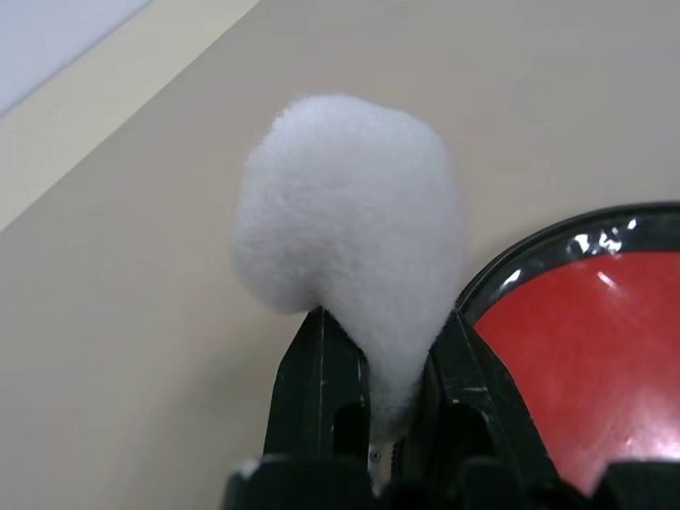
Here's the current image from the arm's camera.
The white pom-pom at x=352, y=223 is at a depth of 66 mm.
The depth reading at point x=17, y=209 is 308 mm.
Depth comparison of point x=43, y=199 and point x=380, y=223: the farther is point x=43, y=199.
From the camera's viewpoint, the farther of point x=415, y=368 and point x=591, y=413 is point x=591, y=413.
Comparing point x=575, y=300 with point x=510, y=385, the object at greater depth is point x=575, y=300.
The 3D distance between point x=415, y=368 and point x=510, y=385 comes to 15 mm.
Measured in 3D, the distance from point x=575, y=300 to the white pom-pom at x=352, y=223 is 121 mm.
